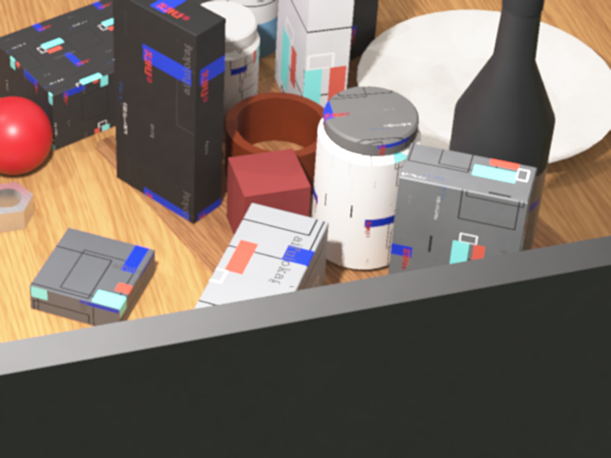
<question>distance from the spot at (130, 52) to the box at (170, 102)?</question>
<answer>approx. 0.05 meters</answer>
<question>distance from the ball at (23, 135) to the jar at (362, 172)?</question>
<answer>approx. 0.30 meters</answer>
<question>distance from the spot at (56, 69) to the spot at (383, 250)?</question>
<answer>approx. 0.34 meters</answer>
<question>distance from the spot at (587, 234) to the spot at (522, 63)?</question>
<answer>approx. 0.28 meters</answer>
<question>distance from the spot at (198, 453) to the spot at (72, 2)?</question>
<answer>approx. 0.94 meters</answer>
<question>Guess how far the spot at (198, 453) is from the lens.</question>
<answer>approx. 0.86 meters</answer>
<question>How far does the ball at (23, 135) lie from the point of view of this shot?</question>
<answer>approx. 1.47 meters</answer>
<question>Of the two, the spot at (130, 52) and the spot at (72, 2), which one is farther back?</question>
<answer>the spot at (72, 2)</answer>
